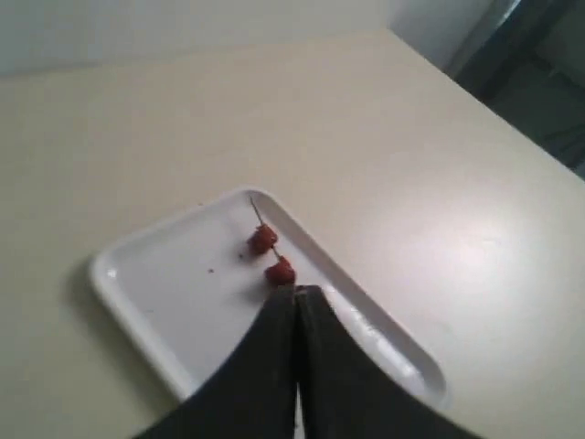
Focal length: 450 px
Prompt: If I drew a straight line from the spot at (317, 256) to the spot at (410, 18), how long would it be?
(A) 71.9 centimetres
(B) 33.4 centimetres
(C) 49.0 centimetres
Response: A

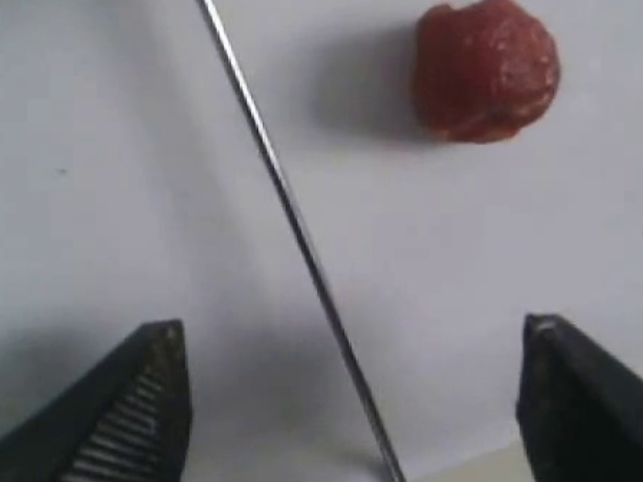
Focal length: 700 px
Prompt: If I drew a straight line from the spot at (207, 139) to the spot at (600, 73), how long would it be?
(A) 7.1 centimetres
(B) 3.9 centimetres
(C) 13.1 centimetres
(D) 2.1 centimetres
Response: A

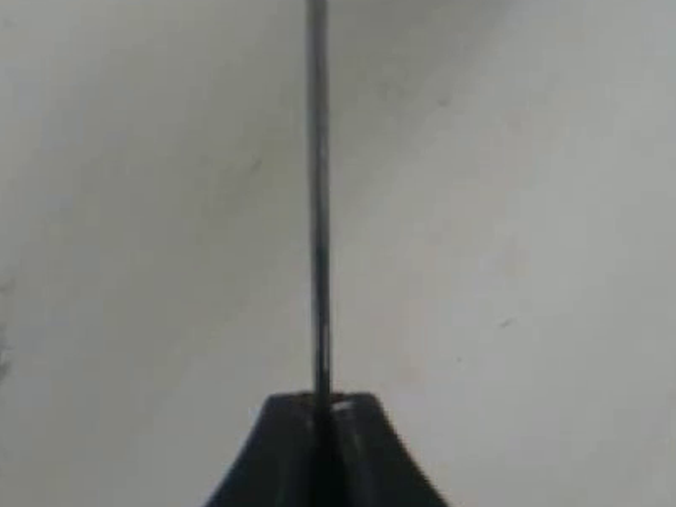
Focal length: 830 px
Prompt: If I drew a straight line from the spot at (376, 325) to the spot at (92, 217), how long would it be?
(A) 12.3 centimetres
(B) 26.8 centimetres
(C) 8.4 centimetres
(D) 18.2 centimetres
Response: C

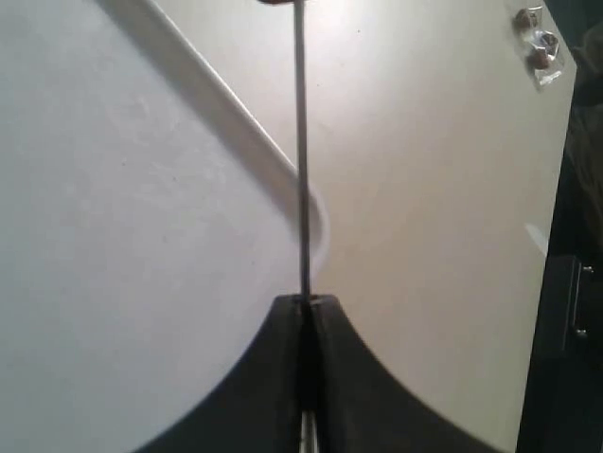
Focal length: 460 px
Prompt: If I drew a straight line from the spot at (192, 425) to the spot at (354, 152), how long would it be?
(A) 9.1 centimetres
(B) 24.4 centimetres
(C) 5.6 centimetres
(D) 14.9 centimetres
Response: B

